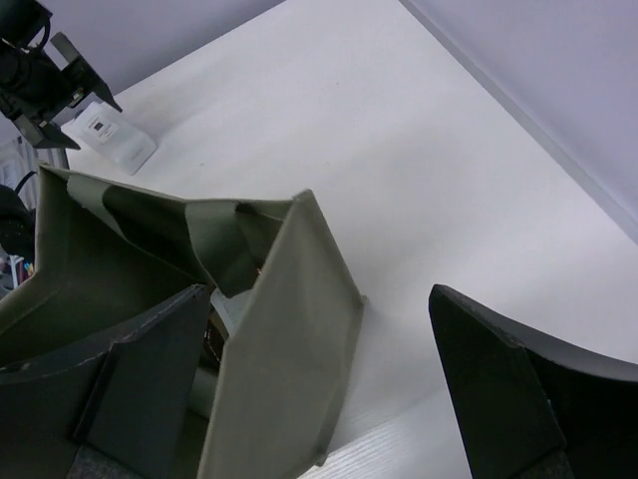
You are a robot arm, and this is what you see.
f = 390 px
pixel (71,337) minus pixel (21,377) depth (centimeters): 27.3
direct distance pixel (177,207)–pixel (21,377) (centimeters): 22.8
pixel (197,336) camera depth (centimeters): 13.8
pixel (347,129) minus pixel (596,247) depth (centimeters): 15.0
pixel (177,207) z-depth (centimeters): 28.2
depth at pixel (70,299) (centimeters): 31.8
